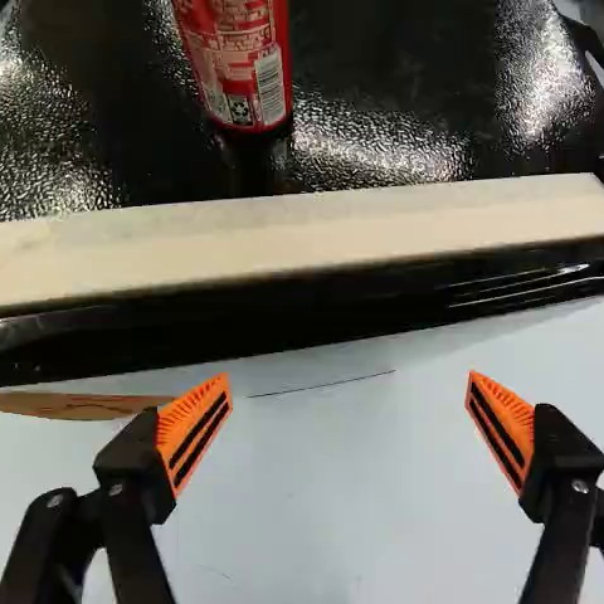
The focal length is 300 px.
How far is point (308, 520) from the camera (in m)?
0.819
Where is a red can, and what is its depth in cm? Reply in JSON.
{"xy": [234, 38], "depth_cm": 14.8}
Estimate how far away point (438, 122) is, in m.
0.221
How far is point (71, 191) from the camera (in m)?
0.174
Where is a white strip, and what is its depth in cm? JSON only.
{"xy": [83, 257], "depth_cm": 16.2}
